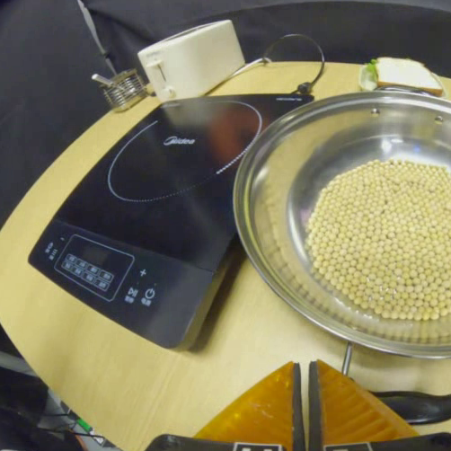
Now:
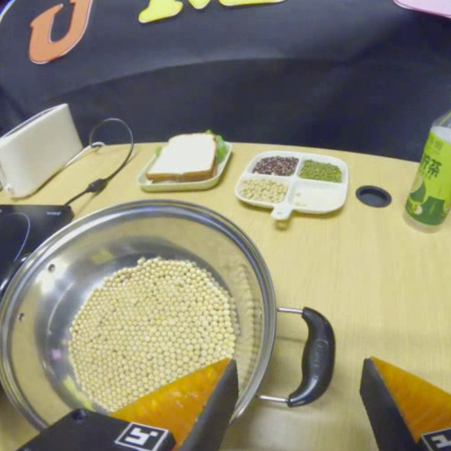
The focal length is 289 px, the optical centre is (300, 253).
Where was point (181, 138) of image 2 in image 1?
[387, 60]
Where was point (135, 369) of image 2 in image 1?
out of view
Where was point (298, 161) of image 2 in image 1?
out of view
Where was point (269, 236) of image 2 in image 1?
out of view
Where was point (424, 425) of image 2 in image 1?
on the gripper
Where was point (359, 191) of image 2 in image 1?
out of view
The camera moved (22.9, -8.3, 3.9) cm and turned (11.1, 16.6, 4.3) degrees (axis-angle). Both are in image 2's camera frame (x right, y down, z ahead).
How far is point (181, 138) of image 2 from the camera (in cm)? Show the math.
Match in image 1: (387, 60)
Lens distortion: too large to triangulate
Depth ≈ 47.2 cm
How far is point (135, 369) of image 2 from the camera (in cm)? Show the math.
Match in image 1: out of view, so can't triangulate
Depth ≈ 21.2 cm
